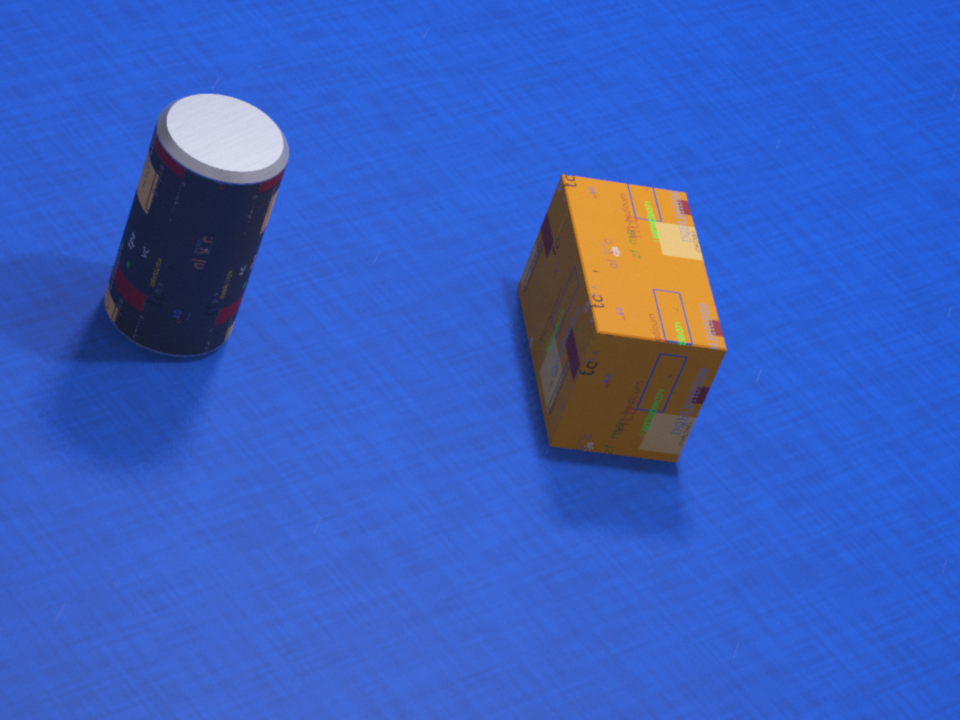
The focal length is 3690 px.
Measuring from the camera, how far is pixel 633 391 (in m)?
1.850

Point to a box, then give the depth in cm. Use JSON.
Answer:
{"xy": [620, 319], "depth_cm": 183.1}

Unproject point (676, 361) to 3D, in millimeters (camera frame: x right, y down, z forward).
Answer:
(98, 1, 1839)

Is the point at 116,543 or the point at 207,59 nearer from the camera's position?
the point at 116,543

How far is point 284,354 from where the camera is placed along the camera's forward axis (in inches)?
73.32

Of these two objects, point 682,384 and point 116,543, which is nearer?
point 116,543

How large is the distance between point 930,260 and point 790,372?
15.7 cm

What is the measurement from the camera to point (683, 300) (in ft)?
6.094

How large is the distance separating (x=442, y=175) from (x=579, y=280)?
18.1cm

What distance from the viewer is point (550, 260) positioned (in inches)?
75.09

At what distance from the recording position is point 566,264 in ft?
6.170

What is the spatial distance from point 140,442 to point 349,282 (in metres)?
0.186

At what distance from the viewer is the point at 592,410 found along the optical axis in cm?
185.5

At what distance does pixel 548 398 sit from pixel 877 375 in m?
0.212

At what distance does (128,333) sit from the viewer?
182.9 centimetres

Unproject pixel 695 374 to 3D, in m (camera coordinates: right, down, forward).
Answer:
(0.108, 0.007, 1.847)

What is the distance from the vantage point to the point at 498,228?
1.991 meters

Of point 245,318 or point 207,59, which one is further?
point 207,59
